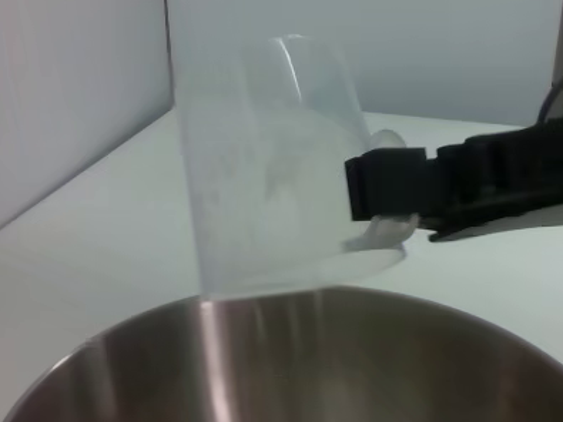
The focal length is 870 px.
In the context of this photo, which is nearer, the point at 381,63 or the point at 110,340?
the point at 110,340

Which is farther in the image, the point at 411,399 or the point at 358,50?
the point at 358,50

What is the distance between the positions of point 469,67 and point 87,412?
624 mm

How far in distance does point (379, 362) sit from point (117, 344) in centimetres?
11.9

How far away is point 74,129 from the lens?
732 millimetres

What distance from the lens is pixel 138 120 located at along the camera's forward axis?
849 mm

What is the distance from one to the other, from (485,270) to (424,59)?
1.139 ft

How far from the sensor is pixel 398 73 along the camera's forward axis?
880 mm

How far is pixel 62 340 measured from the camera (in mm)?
511

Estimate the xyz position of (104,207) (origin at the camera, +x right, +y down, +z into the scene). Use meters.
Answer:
(-0.138, -0.003, 0.676)

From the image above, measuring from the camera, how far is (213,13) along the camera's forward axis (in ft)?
2.886

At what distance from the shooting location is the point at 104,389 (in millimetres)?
355

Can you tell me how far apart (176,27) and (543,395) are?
64.3 cm

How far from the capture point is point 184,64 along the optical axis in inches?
35.71

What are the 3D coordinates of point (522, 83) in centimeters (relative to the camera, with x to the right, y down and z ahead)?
(23.6, -12.5, 86.8)

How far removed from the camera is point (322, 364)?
40.2cm

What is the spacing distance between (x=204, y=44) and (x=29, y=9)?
27.2 centimetres

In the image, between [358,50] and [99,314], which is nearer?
[99,314]

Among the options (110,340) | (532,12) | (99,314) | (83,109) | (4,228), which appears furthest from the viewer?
(532,12)

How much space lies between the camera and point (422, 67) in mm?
874

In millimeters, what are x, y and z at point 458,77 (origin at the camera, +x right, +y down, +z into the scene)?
(175, -132, 873)

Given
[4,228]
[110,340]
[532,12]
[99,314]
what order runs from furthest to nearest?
[532,12] → [4,228] → [99,314] → [110,340]

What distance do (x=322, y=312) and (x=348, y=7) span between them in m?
0.521
